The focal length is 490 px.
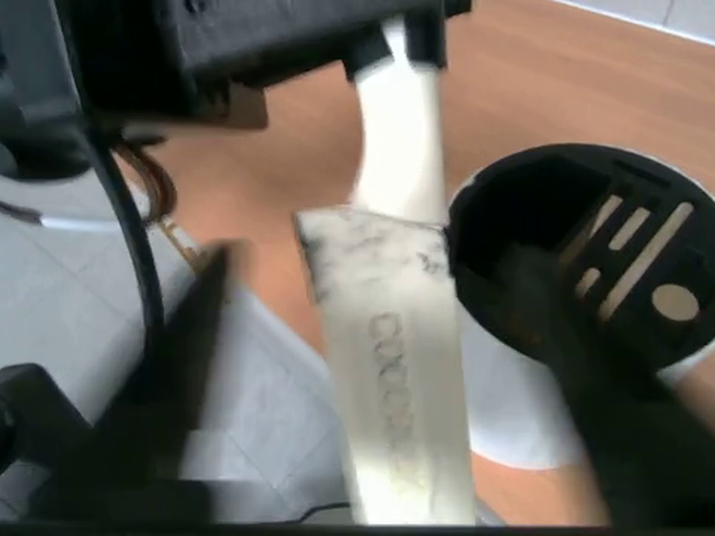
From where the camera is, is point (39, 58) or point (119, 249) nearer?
point (39, 58)

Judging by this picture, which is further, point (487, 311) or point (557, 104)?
point (557, 104)

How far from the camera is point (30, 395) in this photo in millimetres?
472

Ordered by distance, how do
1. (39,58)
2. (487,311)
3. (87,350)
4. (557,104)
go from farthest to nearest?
(87,350) → (557,104) → (487,311) → (39,58)

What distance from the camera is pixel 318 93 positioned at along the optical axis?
693 millimetres

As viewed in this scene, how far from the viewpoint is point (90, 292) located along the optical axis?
4.551ft

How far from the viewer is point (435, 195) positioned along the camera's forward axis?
0.531ft

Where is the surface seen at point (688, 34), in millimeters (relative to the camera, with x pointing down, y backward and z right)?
(-285, -608, 405)

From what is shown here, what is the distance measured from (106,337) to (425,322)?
138.1 cm

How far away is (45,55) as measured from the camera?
0.122m

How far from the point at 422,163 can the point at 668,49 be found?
629 millimetres

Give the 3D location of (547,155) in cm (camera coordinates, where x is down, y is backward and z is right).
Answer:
(-6.6, -28.9, 11.0)

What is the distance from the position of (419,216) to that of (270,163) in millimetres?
496

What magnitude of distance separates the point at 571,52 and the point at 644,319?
0.532m

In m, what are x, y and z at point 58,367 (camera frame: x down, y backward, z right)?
(0.269, -1.304, -0.811)

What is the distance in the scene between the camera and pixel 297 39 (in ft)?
0.462

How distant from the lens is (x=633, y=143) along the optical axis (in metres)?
0.540

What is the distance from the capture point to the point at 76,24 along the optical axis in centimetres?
12.3

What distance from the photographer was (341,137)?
627 mm

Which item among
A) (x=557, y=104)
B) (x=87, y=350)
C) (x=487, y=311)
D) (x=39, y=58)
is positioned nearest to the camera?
(x=39, y=58)

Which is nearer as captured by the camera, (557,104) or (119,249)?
(557,104)

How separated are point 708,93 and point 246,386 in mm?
1183

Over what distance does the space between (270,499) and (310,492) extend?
0.102 meters
